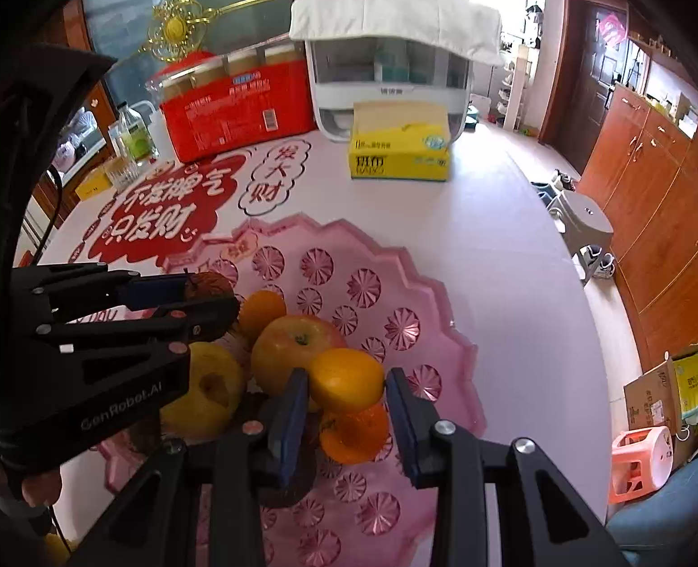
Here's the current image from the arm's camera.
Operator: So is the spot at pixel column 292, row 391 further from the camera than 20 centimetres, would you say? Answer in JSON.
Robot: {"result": false}
